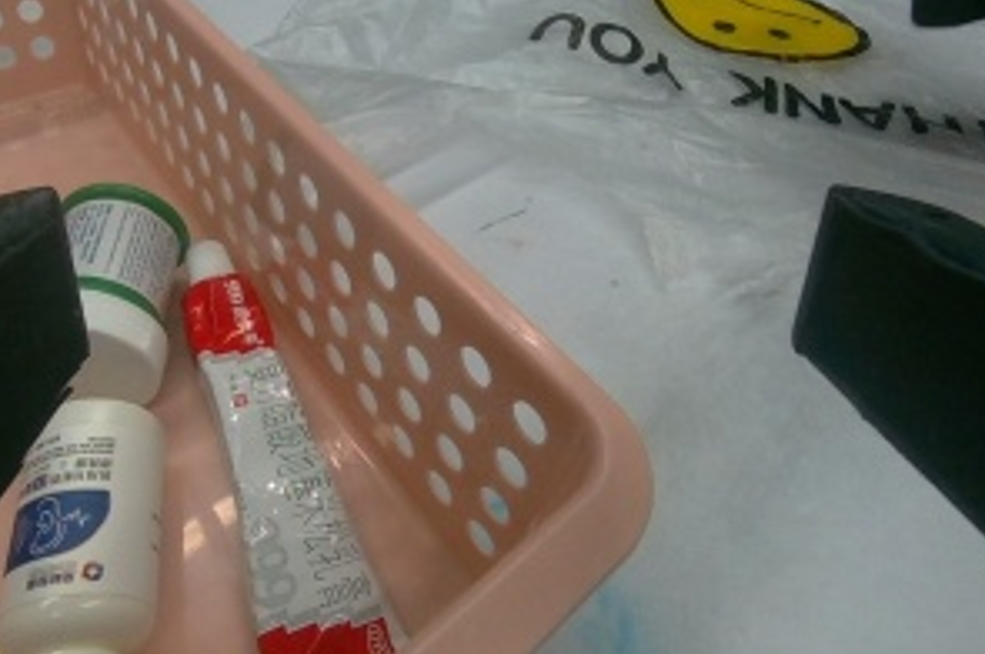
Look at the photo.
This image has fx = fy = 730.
Put a dot at the midpoint of the white bottle at (78, 608) and the red-and-white tube: is the red-and-white tube to the dot's left or right?
=> right
If the robot clears objects from left to right in the image, which does it pick first, the red-and-white tube or the white bottle at (78, 608)?
=> the white bottle
For a person standing where the camera is and facing the same way, which hand, right or left, is nearer to the pink basket at (31, 68)?
=> left
To move the pink basket at (31, 68) toward the middle of the image, do I slide it right or left?
=> right
